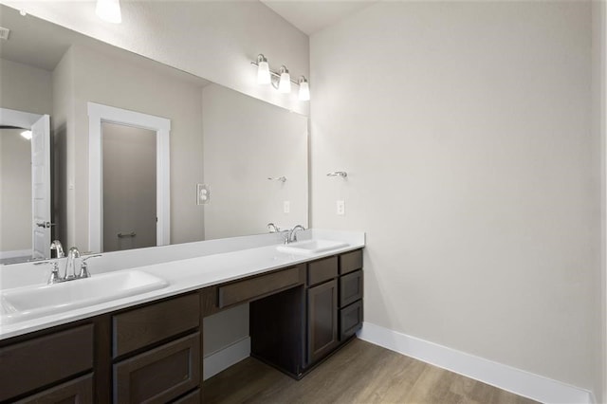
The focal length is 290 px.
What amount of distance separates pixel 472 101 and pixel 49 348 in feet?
8.07

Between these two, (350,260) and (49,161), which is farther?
(350,260)

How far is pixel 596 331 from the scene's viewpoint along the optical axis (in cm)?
152

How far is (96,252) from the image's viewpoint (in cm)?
144

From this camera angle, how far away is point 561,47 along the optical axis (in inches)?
64.7

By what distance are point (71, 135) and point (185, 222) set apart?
721 millimetres

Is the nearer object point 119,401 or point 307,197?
point 119,401

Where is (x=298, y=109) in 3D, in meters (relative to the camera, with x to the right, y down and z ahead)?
(-0.05, -0.85, 2.70)

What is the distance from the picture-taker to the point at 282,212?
2.52 m

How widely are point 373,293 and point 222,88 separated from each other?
1982 mm

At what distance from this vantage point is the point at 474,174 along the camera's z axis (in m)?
1.94

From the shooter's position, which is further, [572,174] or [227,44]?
[227,44]

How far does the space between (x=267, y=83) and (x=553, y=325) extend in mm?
2481

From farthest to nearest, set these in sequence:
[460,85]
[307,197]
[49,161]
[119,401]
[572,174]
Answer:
[307,197] → [460,85] → [572,174] → [49,161] → [119,401]

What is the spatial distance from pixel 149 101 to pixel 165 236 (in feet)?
2.59

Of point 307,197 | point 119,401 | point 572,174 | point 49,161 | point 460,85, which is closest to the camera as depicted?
point 119,401

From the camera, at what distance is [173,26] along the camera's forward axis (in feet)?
5.76

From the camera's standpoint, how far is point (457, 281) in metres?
2.03

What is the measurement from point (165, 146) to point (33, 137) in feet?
1.94

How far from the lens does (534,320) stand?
5.74 ft

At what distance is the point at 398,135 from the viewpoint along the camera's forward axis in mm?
2279

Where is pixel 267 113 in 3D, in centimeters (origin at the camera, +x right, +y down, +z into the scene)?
(-30, -74, 244)

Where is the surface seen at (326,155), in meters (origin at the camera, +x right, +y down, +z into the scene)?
(0.22, -0.43, 2.70)
